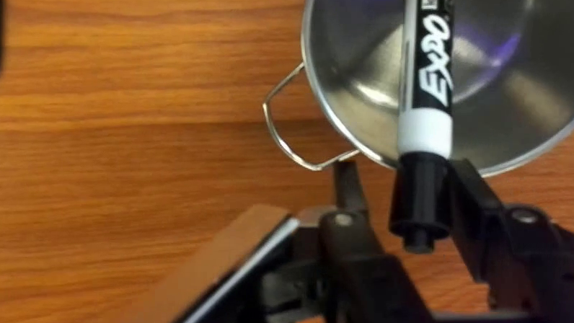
Query: What distance is the point at (313, 179) from the camera at, in millimetres? Leave out the unit.
Result: 243
Query: What distance is the marker at (427, 55) from the camera at, in millimetres? Leave out the unit.
Result: 161
Query: What distance is the black cap at (421, 195) from the camera at, in millimetres? Leave out the unit.
Result: 148
Query: What distance is the point at (52, 137) from the camera at, in millimetres? Leave out the unit.
Result: 244
Query: What distance is the point at (307, 164) from the camera at, in millimetres? Leave out the unit.
Result: 239
Query: What distance is the point at (154, 45) from the camera at, in millimetres? Leave out the unit.
Result: 226
Query: The point at (543, 103) and the point at (281, 195): which one is nearer to the camera?
Result: point at (543, 103)
Query: please estimate depth for the point at (566, 112)
Use millimetres. Leave out the unit.
Result: 160
